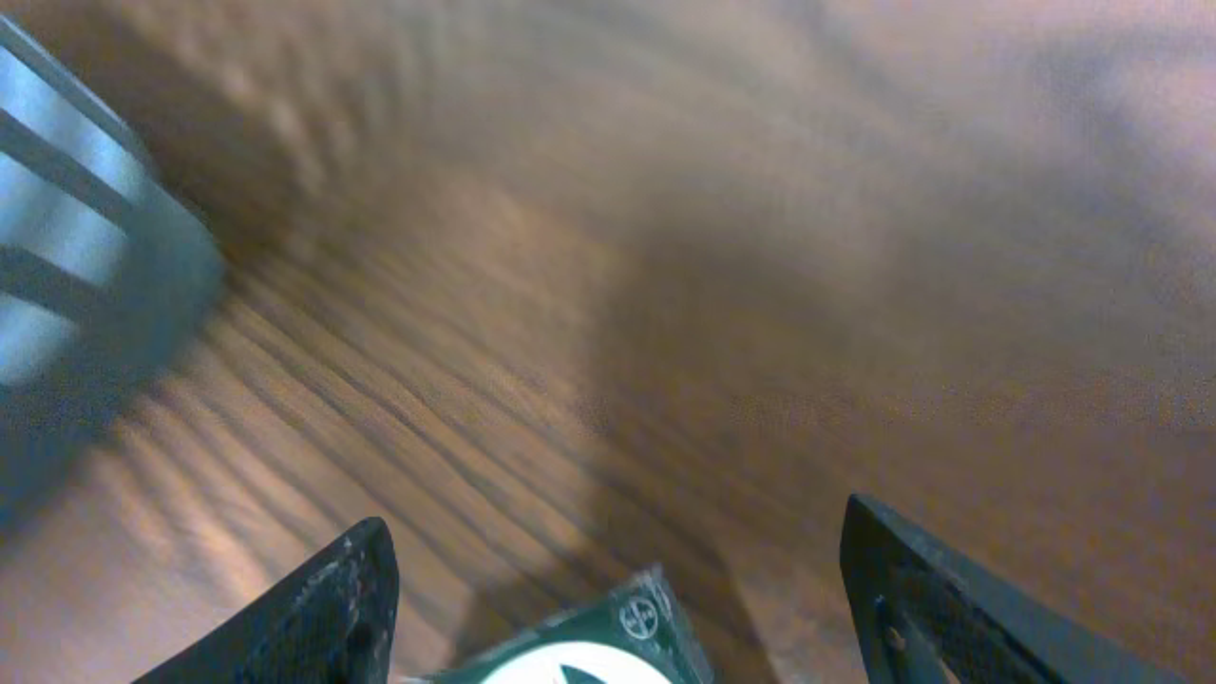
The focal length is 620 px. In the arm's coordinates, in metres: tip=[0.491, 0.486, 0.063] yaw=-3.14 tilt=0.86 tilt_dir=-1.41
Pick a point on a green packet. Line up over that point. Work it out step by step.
Green packet: at (614, 643)
Going straight down, the gripper lands at: (634, 577)
Error right in the image ≈ -0.004 m
Error up in the image ≈ -0.013 m
Image right, in the arm's axes = (cos(yaw), sin(yaw)) = (cos(-3.14), sin(-3.14)) = (-1.000, -0.002)
Image up, in the arm's axes = (-sin(yaw), cos(yaw)) = (0.002, -1.000)
Move = error right · image right + error up · image up = -0.004 · (-1.000, -0.002) + (-0.013) · (0.002, -1.000) = (0.004, 0.013) m
Target = tip + move = (0.491, 0.486) + (0.004, 0.013) = (0.495, 0.499) m
Length of the move = √(0.004² + 0.013²) = 0.014 m
Lined up before the move (within 0.02 m)? 0.014 < 0.02, so yes
